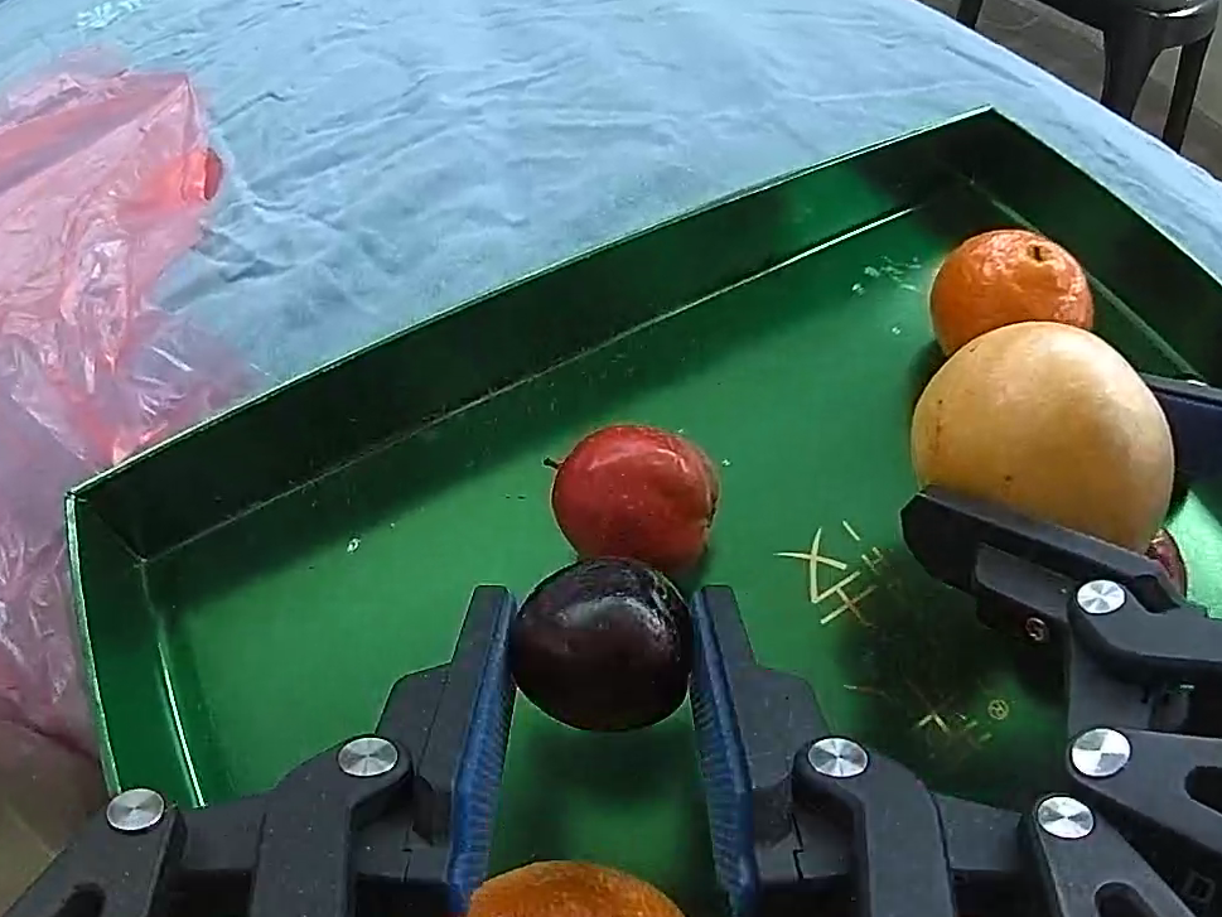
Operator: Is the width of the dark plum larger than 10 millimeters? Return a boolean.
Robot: True
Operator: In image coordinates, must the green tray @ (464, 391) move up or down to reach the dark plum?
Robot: Down
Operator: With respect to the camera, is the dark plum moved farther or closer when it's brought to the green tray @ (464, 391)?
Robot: Farther
